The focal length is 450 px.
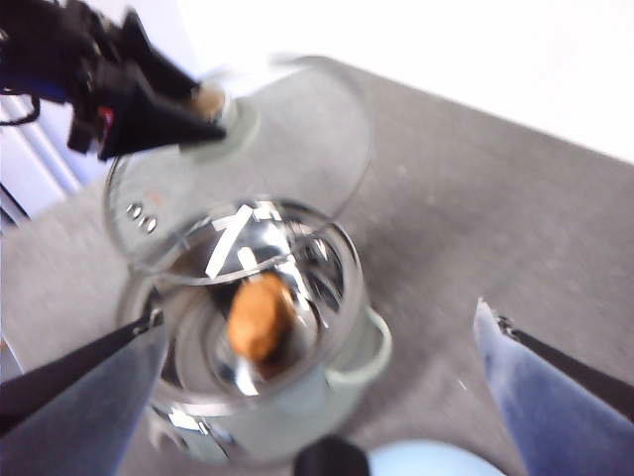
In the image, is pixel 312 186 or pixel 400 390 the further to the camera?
pixel 312 186

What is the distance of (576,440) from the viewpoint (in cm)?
9.0

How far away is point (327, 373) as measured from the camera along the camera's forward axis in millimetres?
368

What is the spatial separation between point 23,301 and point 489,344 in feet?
2.287

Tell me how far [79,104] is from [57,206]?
562mm

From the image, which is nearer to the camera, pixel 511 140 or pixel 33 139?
pixel 511 140

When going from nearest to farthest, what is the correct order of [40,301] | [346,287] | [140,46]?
1. [140,46]
2. [346,287]
3. [40,301]

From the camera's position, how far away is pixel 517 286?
1.726 ft

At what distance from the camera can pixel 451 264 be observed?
0.563 m

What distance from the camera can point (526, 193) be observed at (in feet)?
2.036

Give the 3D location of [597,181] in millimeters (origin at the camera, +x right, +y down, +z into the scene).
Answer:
(373, -75, 613)

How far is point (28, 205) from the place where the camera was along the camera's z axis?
132.1 cm

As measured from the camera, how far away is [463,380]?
0.463 metres

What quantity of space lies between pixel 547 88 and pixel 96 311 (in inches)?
27.81

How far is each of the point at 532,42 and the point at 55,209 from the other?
31.14 inches

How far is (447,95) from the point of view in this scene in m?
0.808

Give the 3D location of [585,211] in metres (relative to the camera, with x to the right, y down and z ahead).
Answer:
(0.339, -0.032, 0.583)
